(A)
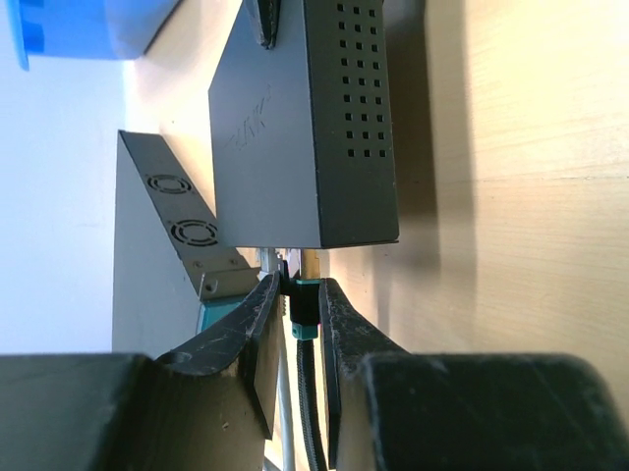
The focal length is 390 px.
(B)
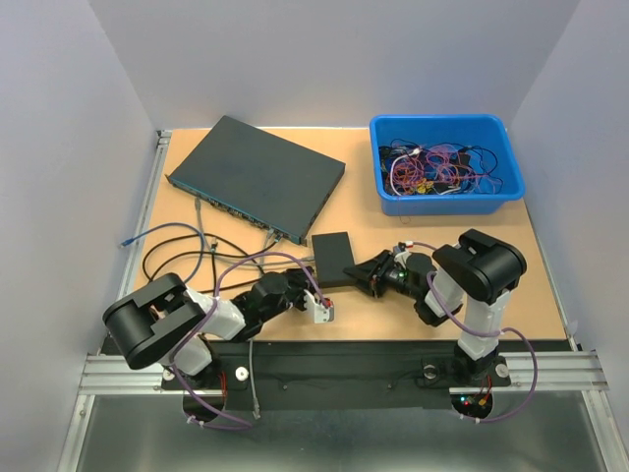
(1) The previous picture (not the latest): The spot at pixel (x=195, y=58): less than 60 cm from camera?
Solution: Yes
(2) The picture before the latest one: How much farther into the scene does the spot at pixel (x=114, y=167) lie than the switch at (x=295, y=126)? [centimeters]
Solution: 46.9 cm
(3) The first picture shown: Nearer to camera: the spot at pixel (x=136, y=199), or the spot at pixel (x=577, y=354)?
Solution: The spot at pixel (x=577, y=354)
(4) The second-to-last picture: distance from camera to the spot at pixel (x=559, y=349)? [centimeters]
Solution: 10.5 cm
